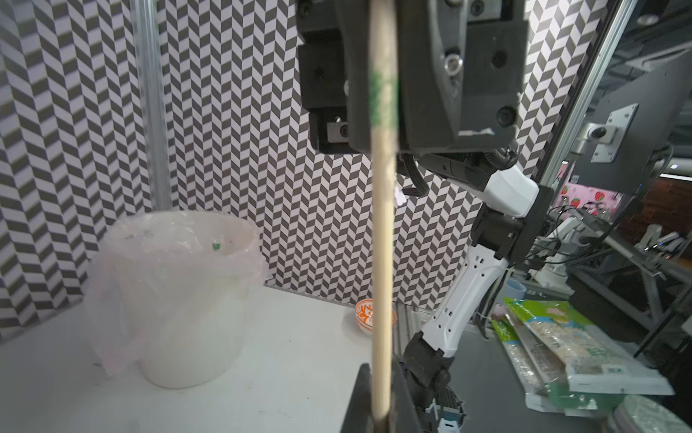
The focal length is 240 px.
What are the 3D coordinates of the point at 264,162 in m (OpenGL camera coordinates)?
(-0.275, 0.175, -0.645)

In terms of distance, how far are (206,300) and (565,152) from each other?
2.561ft

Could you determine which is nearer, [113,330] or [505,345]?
[113,330]

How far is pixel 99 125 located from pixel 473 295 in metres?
0.793

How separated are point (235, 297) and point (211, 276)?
7.9 cm

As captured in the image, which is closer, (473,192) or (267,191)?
(473,192)

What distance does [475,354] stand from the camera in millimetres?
650

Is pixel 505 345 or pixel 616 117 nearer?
pixel 616 117

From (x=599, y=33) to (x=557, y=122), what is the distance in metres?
0.171

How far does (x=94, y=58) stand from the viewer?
0.463 meters

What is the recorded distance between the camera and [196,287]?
1.066ft

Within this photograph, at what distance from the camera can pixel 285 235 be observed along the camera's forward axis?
716mm

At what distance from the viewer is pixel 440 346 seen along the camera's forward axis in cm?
41.8

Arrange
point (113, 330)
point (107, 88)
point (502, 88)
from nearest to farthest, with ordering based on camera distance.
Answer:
point (502, 88)
point (113, 330)
point (107, 88)

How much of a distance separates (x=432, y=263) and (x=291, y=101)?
557 mm

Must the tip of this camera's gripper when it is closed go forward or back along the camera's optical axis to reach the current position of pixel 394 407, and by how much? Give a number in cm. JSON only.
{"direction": "back", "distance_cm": 2.7}

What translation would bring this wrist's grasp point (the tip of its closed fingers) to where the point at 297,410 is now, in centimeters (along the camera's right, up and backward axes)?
(-12.7, -24.6, -33.8)

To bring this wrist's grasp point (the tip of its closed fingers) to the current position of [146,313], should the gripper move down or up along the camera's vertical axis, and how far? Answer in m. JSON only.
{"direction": "down", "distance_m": 0.047}

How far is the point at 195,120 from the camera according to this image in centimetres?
61.4

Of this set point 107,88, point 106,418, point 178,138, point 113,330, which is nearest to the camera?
point 113,330

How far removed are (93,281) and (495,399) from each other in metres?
0.738

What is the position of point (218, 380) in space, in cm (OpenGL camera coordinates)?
(-27.6, -25.5, -44.5)

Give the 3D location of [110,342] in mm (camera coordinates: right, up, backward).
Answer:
(-322, -127, -301)

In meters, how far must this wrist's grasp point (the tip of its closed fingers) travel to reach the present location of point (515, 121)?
0.104

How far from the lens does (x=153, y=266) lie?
0.300 metres

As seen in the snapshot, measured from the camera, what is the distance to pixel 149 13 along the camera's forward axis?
0.524 m

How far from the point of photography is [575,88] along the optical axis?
0.549 m
